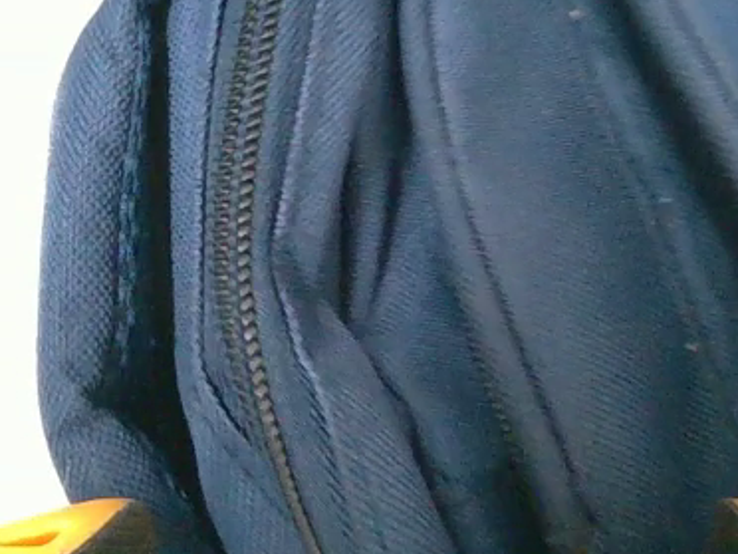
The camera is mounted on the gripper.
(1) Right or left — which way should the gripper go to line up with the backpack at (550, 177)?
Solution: right
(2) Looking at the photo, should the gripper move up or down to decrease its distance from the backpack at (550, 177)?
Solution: up
